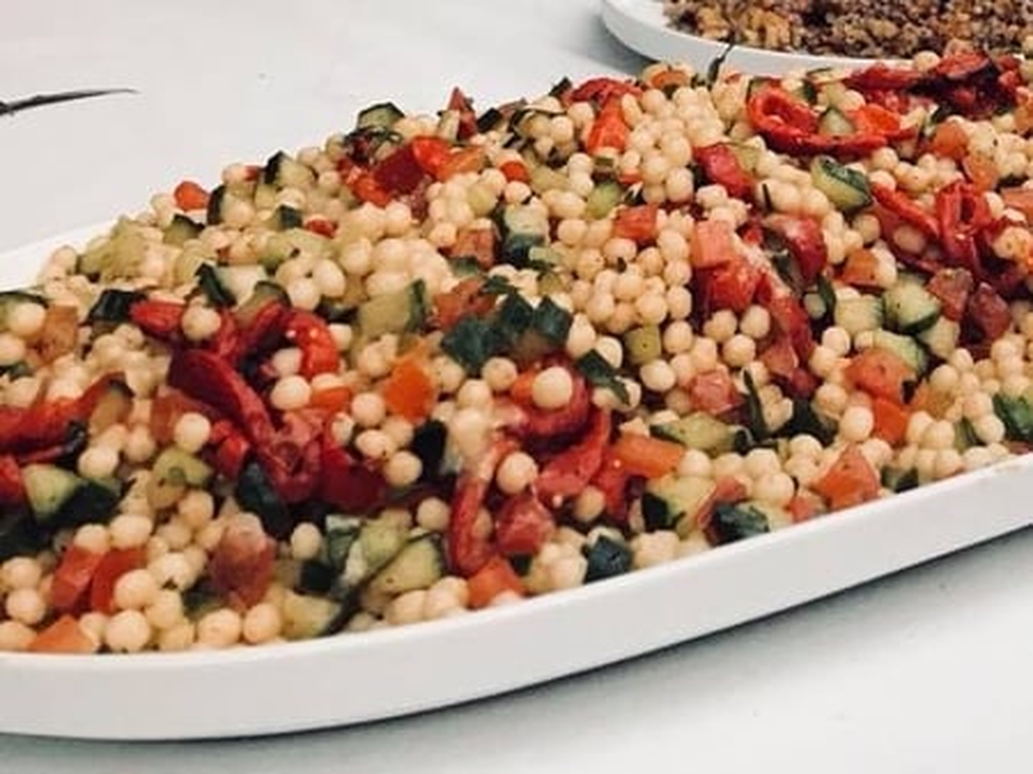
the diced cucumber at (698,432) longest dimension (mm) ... 18
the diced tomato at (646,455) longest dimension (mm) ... 15
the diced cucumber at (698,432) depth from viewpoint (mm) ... 585
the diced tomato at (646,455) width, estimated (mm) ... 8
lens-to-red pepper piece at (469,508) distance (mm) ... 549
